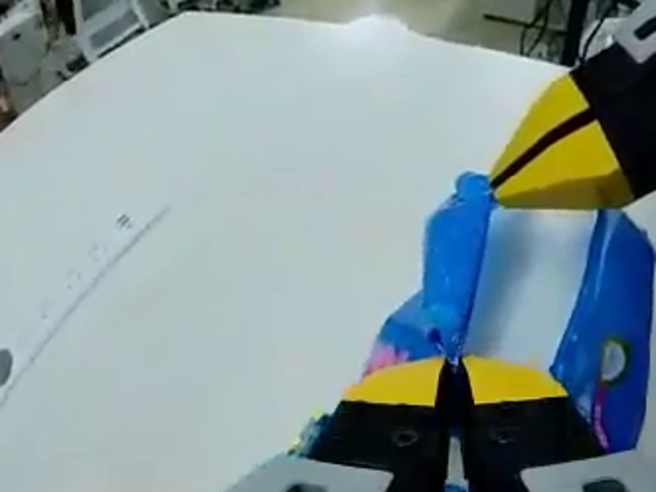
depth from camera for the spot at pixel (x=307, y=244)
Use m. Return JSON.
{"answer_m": 0.341}
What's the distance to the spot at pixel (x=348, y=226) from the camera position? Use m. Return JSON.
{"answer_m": 0.344}
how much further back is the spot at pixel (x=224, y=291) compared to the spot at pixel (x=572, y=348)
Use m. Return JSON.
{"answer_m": 0.210}
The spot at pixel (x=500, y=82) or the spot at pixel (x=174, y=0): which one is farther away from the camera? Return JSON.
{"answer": "spot at pixel (x=174, y=0)"}
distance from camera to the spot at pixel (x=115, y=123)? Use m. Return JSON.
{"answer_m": 0.549}
